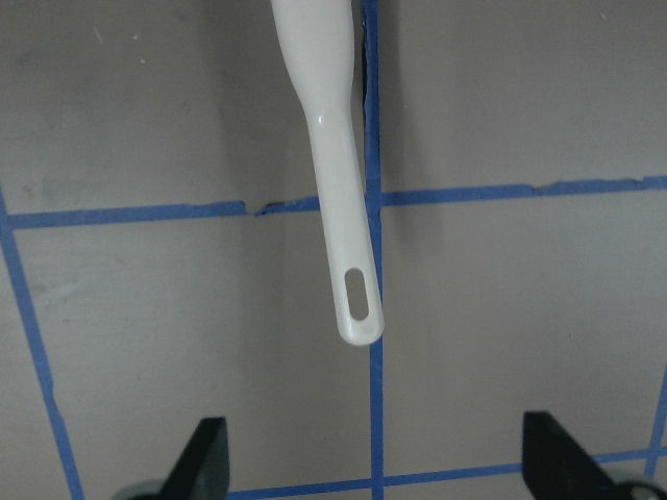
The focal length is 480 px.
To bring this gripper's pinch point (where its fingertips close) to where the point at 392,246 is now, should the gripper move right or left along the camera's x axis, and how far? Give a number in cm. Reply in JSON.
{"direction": "right", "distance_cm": 2.7}

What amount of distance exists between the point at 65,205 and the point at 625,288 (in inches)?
15.49

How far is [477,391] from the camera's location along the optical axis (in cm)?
37.7

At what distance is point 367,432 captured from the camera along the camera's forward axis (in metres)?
0.382

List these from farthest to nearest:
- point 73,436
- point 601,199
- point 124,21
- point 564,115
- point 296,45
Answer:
1. point 73,436
2. point 601,199
3. point 564,115
4. point 124,21
5. point 296,45

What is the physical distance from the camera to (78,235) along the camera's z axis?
312 millimetres

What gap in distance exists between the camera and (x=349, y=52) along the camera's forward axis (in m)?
0.241

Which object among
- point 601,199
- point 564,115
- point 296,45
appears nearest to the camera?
point 296,45

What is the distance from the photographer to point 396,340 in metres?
0.356

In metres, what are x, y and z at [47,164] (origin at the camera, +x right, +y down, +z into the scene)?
(-0.177, -0.054, 0.296)

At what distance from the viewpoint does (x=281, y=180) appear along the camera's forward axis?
1.021 feet

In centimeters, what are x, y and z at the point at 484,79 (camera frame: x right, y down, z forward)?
(9.3, -10.7, 30.0)

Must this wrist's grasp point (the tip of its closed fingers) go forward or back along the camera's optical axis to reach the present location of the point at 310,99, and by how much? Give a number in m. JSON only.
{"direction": "forward", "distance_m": 0.082}

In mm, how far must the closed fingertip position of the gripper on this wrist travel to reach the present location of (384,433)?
241

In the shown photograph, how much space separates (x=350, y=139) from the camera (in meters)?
0.247

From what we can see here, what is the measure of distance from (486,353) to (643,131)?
187mm

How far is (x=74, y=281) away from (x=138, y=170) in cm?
9.0

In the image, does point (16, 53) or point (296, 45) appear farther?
point (16, 53)

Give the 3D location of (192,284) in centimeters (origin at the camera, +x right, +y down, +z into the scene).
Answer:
(-9.7, 2.3, 32.9)

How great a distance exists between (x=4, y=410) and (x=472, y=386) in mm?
348

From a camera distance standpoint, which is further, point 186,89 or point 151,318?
point 151,318

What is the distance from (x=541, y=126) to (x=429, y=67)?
8.4 centimetres

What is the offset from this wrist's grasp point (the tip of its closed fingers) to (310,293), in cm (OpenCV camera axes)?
(-3.0, -2.9, 17.8)

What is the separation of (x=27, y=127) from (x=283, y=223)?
163 millimetres

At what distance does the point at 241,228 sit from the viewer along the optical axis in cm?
31.9

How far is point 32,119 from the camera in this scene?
28.7 cm

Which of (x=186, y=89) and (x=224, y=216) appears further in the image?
(x=224, y=216)
